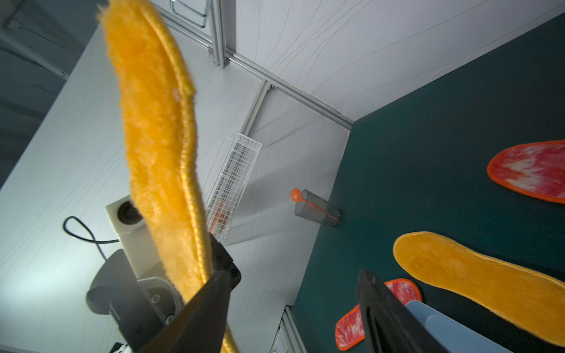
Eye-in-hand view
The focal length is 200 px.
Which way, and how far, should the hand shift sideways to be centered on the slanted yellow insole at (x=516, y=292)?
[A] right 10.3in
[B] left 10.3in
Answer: A
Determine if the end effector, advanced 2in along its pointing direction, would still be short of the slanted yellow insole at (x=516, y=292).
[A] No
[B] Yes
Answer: B
